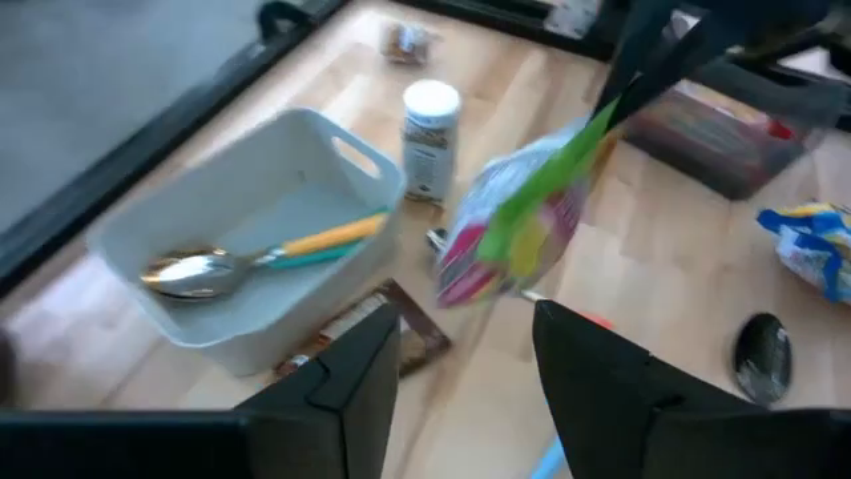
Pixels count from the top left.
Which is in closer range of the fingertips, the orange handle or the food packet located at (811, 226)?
That would be the orange handle.
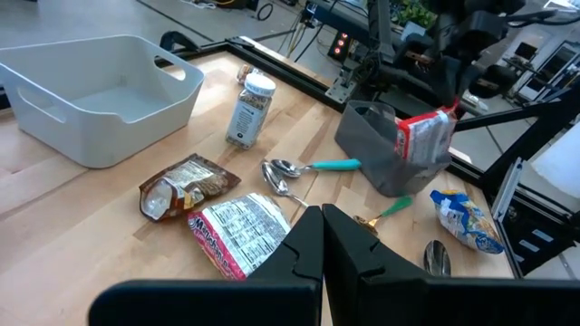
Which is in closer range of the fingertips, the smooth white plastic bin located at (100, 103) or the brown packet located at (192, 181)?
That would be the brown packet.
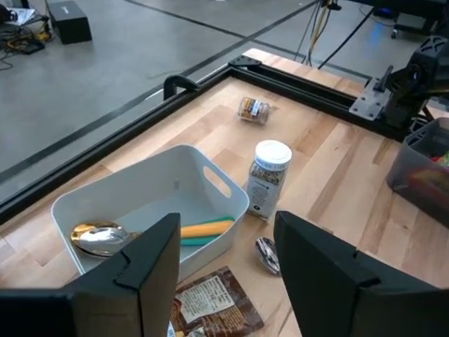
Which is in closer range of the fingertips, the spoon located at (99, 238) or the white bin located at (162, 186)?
That would be the spoon.
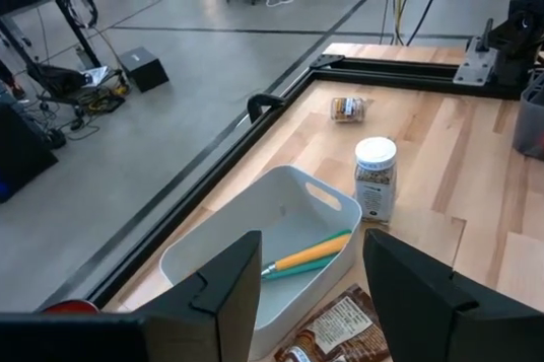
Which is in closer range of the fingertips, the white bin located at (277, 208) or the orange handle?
That would be the orange handle.
